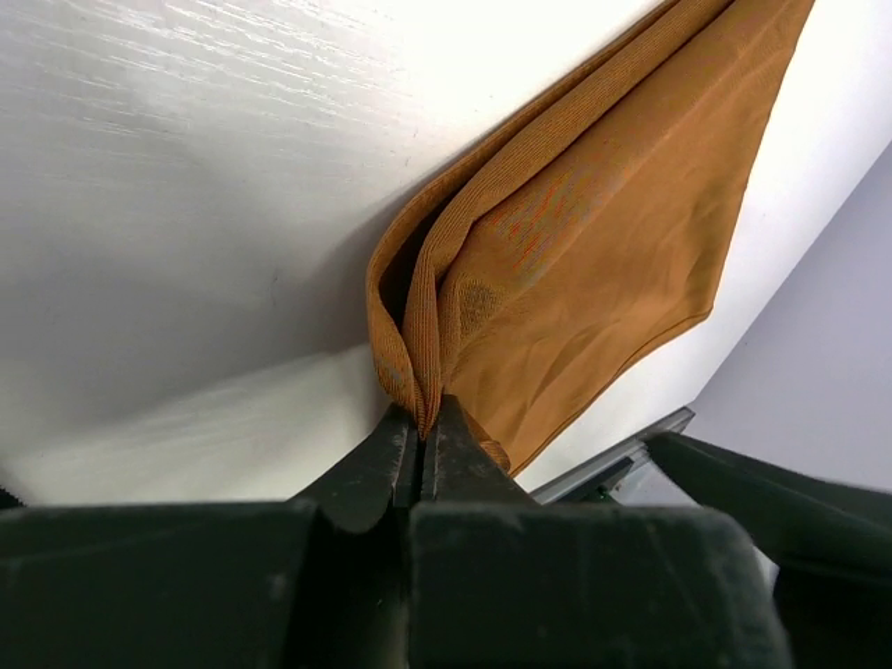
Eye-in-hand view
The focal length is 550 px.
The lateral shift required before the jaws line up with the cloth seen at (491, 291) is 18 millimetres right.
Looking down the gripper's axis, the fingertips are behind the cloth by 27 millimetres.
